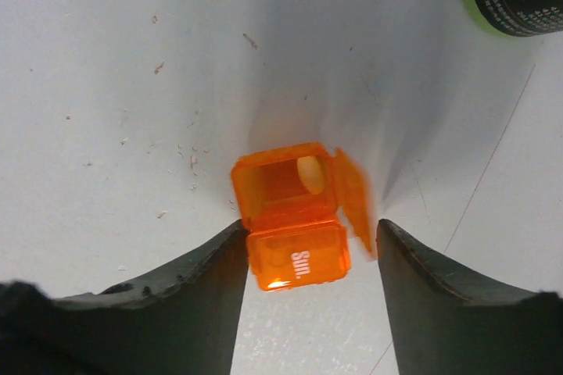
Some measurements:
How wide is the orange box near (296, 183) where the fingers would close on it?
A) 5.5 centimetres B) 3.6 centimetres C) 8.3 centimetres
A

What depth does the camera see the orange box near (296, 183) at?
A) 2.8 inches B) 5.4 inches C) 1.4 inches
B

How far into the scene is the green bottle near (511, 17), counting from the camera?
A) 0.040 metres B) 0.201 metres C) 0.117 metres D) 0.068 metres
C

